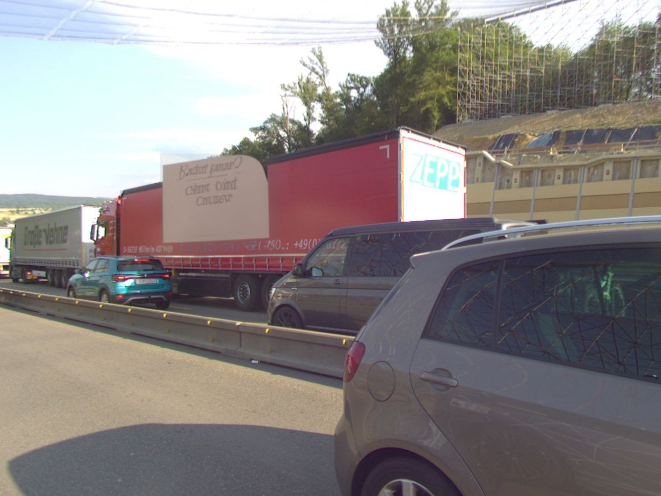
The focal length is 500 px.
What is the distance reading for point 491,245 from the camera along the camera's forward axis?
2.04 metres

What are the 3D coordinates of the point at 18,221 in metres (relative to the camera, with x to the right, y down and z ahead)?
(-19.82, -1.61, 33.35)

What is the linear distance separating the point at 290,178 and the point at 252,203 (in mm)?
1697

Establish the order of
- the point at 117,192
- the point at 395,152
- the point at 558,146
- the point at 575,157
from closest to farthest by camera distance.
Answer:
the point at 395,152 < the point at 117,192 < the point at 575,157 < the point at 558,146

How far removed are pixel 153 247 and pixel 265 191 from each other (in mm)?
6344

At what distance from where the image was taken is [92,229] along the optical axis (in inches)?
841

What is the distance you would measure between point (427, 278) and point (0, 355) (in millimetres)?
8399

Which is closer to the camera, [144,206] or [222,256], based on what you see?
[222,256]

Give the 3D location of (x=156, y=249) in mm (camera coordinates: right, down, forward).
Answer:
(-5881, 45, 17410)

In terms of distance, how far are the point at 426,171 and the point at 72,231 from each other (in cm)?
2047

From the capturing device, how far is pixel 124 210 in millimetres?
19344

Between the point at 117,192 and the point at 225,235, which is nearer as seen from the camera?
the point at 225,235

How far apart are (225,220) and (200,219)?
134cm

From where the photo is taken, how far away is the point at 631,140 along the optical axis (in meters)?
55.4

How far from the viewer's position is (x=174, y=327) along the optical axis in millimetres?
8986

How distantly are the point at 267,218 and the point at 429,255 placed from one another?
1088cm

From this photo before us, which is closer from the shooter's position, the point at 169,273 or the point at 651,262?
the point at 651,262

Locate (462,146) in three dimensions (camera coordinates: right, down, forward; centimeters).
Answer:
(311, -230, 1143)

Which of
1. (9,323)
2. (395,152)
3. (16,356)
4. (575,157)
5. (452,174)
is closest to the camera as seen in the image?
(16,356)

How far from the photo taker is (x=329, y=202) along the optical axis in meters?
11.4

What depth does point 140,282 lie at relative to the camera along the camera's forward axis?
1345 centimetres

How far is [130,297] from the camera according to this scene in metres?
13.1

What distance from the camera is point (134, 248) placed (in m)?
18.6
